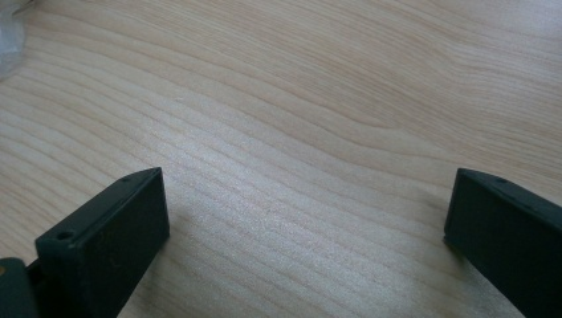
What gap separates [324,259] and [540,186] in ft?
0.262

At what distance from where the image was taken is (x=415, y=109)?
0.369ft

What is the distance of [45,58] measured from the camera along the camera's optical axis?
0.125 m

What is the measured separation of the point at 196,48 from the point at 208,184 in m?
0.066

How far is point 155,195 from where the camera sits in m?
0.073

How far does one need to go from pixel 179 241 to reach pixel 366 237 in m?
0.059

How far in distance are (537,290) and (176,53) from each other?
0.461 ft

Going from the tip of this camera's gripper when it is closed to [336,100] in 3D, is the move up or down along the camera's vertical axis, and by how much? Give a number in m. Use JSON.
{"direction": "up", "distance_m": 0.032}

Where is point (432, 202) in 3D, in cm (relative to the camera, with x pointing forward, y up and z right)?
(9.6, -1.4, 5.1)

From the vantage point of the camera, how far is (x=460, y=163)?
0.102 metres

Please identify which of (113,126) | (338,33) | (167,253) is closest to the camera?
(167,253)

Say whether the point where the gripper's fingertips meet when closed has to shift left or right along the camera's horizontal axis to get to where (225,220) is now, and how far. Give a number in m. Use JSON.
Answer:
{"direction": "left", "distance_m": 0.027}

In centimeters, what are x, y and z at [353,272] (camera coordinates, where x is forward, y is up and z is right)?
(8.7, -3.4, 2.2)

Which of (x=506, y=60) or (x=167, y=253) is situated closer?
(x=167, y=253)

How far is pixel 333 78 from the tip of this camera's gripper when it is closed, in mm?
44

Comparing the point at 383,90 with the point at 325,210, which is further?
the point at 383,90

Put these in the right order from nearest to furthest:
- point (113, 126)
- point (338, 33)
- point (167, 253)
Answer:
point (167, 253) < point (113, 126) < point (338, 33)

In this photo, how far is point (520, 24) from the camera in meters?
0.133

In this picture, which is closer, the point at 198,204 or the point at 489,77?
the point at 198,204

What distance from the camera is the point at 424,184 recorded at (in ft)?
0.324

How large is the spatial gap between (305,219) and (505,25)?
0.132 m

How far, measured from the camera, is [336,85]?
11.8 centimetres

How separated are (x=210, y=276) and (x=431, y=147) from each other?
88 millimetres

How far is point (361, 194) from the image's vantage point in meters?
0.097

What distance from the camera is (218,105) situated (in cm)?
11.3

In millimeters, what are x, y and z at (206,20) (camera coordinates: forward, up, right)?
(135, 66, -35)

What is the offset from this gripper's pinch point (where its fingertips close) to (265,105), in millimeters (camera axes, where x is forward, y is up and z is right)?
(1, 30, -15)
